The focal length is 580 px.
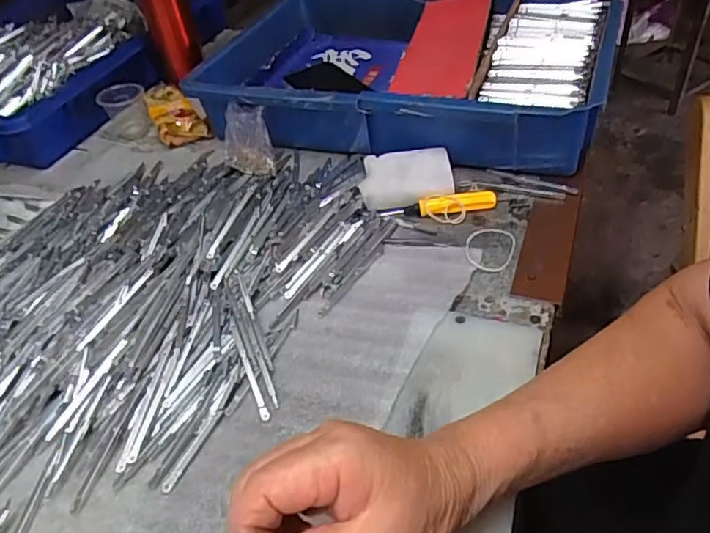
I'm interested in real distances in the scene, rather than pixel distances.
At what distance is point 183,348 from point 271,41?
0.478 metres

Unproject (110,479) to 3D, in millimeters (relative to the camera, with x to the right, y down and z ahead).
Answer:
(-151, 131, 373)

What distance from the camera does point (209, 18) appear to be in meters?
0.847

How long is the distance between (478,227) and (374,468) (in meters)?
0.296

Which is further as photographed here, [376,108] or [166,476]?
[376,108]

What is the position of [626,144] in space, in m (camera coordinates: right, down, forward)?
(0.726, -0.326, 1.485)

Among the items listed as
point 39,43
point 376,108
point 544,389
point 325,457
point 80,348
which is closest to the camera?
point 325,457

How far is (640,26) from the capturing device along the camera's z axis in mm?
1670

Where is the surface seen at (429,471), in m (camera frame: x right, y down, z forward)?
(0.033, 0.089, 0.253)

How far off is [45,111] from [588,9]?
58.7 centimetres

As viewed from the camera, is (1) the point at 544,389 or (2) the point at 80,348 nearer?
(1) the point at 544,389

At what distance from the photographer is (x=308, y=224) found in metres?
0.500

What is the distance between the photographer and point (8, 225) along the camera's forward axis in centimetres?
58.5

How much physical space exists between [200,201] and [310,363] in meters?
0.206

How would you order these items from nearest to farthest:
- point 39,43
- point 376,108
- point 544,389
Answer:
point 544,389, point 376,108, point 39,43

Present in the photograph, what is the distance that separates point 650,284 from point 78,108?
1.077m

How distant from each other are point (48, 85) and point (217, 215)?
288 mm

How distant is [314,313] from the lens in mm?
448

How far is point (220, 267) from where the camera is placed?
0.467m

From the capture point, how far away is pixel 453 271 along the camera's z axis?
1.484 ft

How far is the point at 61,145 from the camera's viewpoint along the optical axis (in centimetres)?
64.5

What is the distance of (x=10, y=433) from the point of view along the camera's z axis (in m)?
0.398

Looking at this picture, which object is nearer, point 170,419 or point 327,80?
point 170,419
